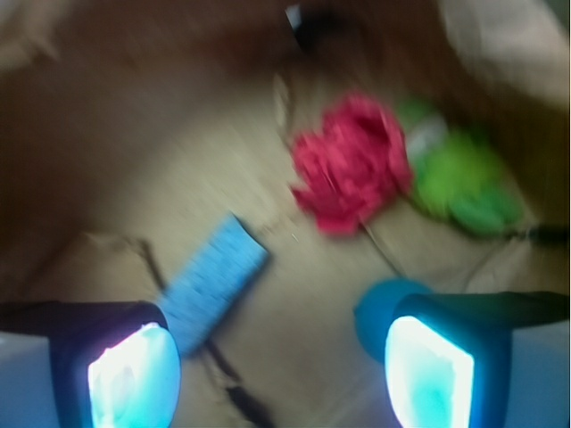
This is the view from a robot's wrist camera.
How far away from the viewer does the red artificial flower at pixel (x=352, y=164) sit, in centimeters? 11.3 centimeters
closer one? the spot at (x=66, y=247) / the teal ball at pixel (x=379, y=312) the teal ball at pixel (x=379, y=312)
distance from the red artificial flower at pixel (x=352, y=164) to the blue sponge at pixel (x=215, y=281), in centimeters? 7.9 centimeters
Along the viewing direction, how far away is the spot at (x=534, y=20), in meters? 0.064 meters
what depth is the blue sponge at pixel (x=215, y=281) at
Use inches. 5.3 inches
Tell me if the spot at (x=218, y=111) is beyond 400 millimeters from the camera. no
